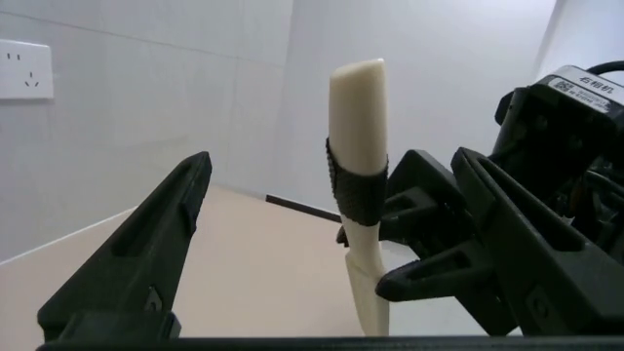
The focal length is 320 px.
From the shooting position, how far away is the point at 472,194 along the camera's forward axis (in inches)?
4.39

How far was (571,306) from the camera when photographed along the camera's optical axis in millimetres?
69

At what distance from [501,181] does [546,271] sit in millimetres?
34

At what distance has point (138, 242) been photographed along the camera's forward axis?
85 mm

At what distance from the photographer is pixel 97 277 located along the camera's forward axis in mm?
71

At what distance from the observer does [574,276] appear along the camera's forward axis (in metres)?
0.070

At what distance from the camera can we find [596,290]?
68 millimetres

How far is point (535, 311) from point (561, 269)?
1.7cm

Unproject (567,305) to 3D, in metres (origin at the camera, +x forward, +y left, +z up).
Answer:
(0.071, -0.057, -0.028)

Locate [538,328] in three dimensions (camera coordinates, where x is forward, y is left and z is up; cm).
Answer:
(8.1, -5.8, -3.8)

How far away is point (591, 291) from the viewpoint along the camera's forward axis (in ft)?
0.221

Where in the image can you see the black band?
(356,182)

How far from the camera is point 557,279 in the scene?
0.239 feet
